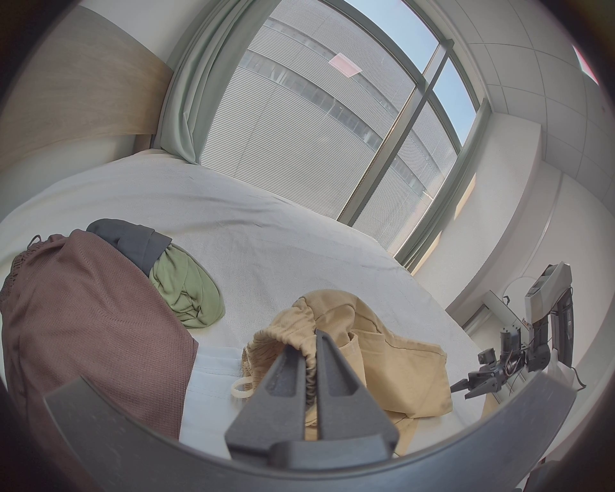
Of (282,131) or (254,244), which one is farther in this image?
(282,131)

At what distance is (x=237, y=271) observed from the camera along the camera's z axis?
0.327 m

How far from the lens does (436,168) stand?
5.069 ft

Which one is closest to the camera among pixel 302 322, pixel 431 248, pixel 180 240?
pixel 302 322

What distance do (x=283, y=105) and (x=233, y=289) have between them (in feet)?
3.986

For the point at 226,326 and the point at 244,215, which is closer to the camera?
the point at 226,326

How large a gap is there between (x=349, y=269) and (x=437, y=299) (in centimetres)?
178.1

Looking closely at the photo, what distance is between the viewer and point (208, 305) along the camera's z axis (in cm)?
20.9

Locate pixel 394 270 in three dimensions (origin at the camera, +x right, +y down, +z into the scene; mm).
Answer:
(553, 155, 978)

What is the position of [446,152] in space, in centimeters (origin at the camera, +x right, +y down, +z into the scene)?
(172.3, -115.6, 149.2)

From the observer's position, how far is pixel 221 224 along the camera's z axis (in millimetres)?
436

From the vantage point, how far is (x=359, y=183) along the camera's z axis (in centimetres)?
145.3

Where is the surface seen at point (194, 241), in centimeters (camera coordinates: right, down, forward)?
(-24.6, -1.1, 32.4)

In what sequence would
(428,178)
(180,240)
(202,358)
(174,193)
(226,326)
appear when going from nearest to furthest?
1. (202,358)
2. (226,326)
3. (180,240)
4. (174,193)
5. (428,178)

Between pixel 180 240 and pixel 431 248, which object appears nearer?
pixel 180 240

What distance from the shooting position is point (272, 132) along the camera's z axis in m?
1.000

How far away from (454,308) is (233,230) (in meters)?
2.591

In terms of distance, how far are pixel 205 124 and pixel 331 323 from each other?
114.4 centimetres

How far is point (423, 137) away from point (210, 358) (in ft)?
6.974

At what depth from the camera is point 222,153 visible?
955 millimetres

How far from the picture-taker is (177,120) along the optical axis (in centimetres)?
60.2

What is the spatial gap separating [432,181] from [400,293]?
5.708ft

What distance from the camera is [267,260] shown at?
417 millimetres
